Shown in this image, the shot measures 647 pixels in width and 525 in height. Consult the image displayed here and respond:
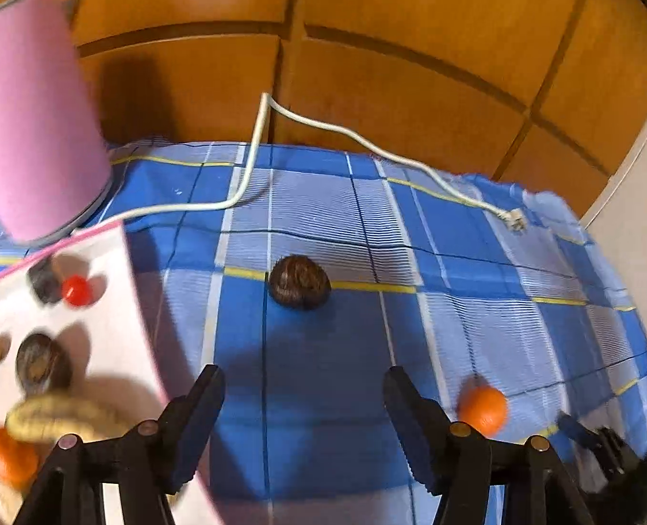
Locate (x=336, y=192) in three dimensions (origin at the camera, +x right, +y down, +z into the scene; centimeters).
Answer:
(1.5, -7.6, 31.5)

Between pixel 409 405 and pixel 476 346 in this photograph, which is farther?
pixel 476 346

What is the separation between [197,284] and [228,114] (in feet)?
0.83

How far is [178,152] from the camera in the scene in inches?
12.09

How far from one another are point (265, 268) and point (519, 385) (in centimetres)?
25.5

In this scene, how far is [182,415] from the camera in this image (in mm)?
71

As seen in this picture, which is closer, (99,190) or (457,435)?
(457,435)

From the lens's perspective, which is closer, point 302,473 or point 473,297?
point 302,473

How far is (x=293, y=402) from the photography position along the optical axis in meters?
0.17

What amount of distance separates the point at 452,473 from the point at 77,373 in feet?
0.71

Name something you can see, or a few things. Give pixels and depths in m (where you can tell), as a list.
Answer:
- dark wrinkled round fruit [42,359]
- tangerine [11,455]
- dimpled orange [482,410]: 0.163 m
- desk [329,436]: 0.159 m
- smooth pink kettle [27,116]
- speckled banana [61,417]

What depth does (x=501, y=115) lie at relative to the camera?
358mm

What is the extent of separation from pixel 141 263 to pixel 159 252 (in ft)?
0.06

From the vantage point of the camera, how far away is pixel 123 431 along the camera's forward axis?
4.08 inches

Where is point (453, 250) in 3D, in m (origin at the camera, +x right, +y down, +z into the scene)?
(0.143, -0.016, 0.302)

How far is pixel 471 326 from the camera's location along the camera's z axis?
0.798ft

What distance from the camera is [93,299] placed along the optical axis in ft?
0.56

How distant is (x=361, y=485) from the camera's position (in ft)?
0.46
